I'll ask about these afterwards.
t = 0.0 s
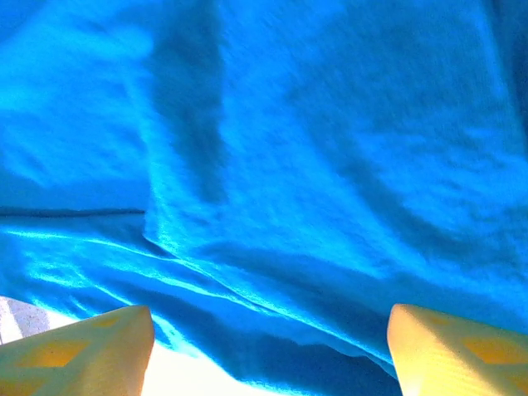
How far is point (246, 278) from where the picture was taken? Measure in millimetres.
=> 170 millimeters
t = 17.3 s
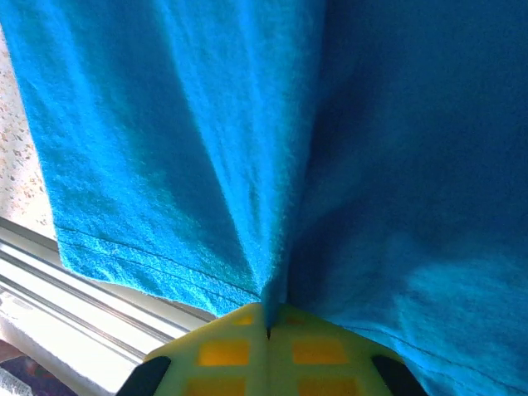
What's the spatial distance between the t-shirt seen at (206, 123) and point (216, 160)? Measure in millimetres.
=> 11 millimeters
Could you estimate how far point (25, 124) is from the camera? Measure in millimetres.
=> 148 millimeters
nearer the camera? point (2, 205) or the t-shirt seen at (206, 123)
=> the t-shirt seen at (206, 123)
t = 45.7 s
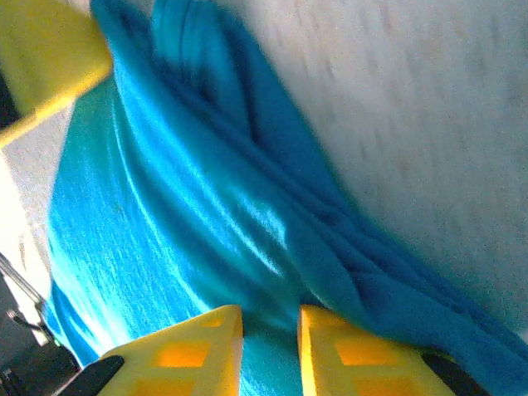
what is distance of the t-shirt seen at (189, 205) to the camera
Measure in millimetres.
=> 103 millimeters
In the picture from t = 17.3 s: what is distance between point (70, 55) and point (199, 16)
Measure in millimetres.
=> 49 millimeters
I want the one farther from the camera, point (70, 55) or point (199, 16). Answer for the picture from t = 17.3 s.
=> point (70, 55)
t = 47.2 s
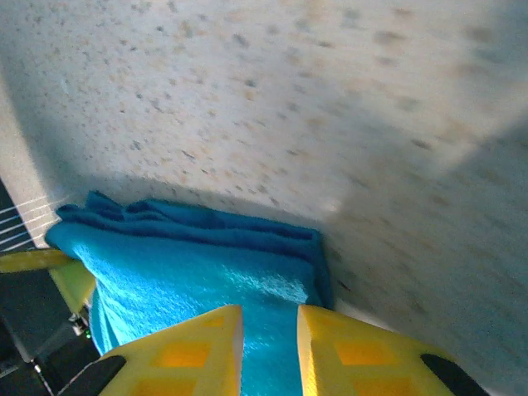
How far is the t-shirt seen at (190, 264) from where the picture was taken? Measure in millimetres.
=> 122 millimeters
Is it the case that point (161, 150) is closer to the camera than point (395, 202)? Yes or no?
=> no
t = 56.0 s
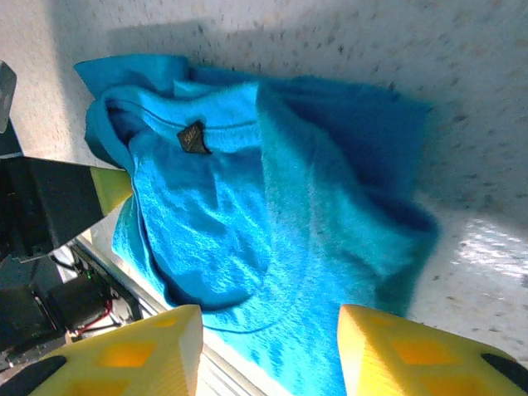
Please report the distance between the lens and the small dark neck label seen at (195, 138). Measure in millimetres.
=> 150 millimeters
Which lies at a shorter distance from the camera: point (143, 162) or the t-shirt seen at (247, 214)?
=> the t-shirt seen at (247, 214)
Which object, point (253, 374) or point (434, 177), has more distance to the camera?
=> point (253, 374)
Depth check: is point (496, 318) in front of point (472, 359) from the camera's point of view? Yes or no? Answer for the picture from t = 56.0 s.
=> no
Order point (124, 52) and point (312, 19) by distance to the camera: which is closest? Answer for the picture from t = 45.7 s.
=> point (312, 19)
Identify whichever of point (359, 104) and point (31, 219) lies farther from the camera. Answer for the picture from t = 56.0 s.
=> point (31, 219)
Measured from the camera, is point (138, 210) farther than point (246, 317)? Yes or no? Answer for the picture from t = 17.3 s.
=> yes
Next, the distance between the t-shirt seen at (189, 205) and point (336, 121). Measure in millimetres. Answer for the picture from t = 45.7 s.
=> 52 millimeters
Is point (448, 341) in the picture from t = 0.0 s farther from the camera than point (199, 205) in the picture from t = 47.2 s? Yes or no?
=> no
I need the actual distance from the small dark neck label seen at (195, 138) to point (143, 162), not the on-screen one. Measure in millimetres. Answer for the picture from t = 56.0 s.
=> 47 millimeters
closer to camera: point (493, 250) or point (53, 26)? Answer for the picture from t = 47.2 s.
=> point (493, 250)
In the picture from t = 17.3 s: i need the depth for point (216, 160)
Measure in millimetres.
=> 96 millimeters
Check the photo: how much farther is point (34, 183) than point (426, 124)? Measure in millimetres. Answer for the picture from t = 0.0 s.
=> 155 millimeters
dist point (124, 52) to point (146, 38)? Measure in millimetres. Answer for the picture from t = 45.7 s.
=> 8 millimeters
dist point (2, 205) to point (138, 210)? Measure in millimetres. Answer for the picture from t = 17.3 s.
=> 138 millimeters
